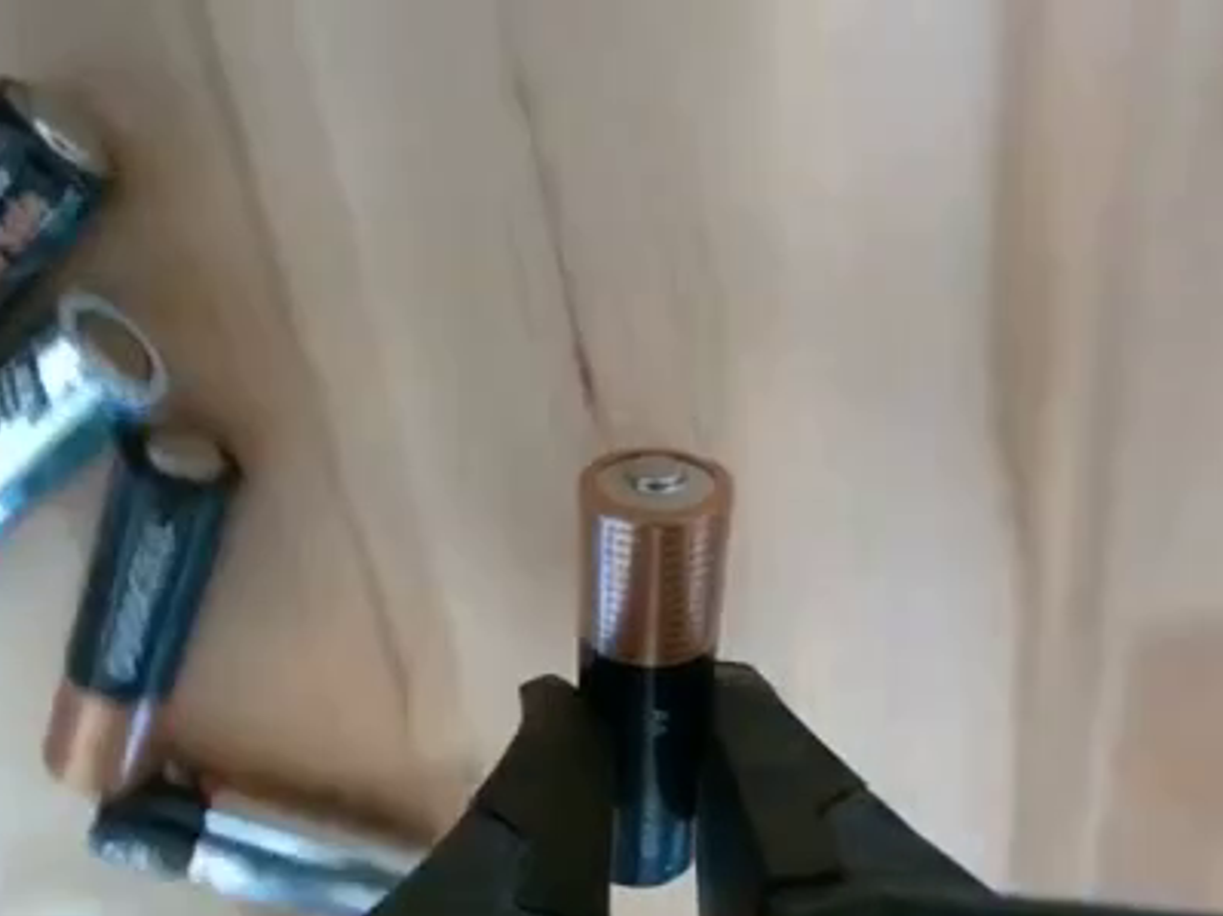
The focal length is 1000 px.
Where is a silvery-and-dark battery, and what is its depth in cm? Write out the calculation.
Pixel: (182, 828)
Edges: (240, 899), (268, 802)
Apparent size = √((268 − 240)² + (899 − 802)²) = 101 px
Physical size ≈ 1.5 cm
Depth = focal length × physical size / apparent size = 1000 × 1.5 / 101 = 14.9 cm
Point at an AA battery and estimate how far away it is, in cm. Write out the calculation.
Pixel: (654, 491)
Edges: (655, 451), (655, 883)
Apparent size = 883 − 451 = 432 px
Physical size ≈ 3.9 cm
Depth = focal length × physical size / apparent size = 1000 × 3.9 / 432 = 9.0 cm
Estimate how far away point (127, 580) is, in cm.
11.3
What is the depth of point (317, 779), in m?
0.14
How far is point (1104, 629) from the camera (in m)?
0.13
